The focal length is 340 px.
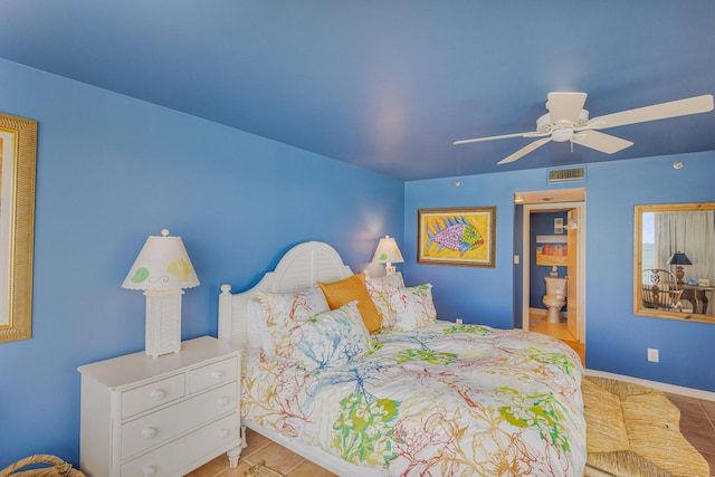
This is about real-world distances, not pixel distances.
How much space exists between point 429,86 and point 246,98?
3.59ft

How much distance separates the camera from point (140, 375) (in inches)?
68.1

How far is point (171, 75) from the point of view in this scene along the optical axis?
1804 millimetres

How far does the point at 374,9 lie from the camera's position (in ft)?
4.15

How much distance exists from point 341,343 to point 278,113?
62.8 inches

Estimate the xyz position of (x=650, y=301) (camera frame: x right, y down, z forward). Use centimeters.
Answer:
(288, 61, 337)

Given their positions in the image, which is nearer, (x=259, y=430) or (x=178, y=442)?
(x=178, y=442)

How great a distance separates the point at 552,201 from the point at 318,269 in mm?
3505

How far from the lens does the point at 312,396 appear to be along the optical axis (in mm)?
1938

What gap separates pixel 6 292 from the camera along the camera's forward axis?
166 cm

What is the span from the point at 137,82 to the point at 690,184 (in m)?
4.51

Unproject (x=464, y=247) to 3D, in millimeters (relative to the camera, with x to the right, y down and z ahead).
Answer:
(1374, 115, 4430)

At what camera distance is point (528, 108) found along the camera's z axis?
2162 millimetres

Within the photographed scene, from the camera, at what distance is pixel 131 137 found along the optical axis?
2100mm

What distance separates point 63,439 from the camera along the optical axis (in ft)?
6.03

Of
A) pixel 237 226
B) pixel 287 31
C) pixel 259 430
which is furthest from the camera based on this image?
pixel 237 226

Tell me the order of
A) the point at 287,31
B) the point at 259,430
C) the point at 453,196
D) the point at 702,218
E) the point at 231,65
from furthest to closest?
the point at 453,196 → the point at 702,218 → the point at 259,430 → the point at 231,65 → the point at 287,31

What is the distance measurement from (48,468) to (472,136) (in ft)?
10.8

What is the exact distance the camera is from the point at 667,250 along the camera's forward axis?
10.9ft

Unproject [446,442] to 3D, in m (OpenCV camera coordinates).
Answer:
(0.39, 0.90, 1.52)

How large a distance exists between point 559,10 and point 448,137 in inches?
60.8

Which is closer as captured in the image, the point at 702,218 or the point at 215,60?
the point at 215,60
